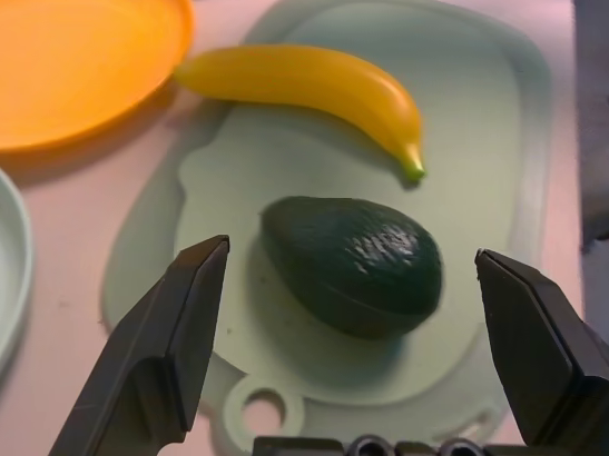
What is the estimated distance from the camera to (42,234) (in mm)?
253

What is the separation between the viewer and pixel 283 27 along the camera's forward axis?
34.0 cm

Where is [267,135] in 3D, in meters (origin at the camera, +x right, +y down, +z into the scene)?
(-0.023, -0.059, 0.283)

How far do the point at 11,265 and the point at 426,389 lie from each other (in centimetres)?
21.9

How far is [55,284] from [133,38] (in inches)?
7.55

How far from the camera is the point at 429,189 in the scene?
26.1cm

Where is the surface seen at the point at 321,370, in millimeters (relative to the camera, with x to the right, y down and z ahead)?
(8, 67, 206)

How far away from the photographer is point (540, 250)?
24.0cm

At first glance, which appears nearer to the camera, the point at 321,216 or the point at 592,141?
the point at 321,216

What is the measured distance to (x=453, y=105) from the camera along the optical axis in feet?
0.98

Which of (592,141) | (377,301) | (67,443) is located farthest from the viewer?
(592,141)

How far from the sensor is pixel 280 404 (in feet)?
0.66

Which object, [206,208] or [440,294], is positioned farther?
[206,208]

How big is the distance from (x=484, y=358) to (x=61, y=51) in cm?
34.2

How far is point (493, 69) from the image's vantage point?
1.041 ft

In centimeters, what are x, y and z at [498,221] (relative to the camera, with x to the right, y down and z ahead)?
(11.1, -0.4, 24.8)

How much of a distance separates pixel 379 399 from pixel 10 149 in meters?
0.25

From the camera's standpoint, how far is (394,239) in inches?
7.08

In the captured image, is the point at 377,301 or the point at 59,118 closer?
the point at 377,301

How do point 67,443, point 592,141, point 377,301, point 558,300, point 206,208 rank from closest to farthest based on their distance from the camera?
point 67,443, point 558,300, point 377,301, point 206,208, point 592,141

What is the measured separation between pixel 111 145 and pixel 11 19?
15.0 cm

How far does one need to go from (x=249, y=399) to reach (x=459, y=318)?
109mm

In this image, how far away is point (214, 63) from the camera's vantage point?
0.27m
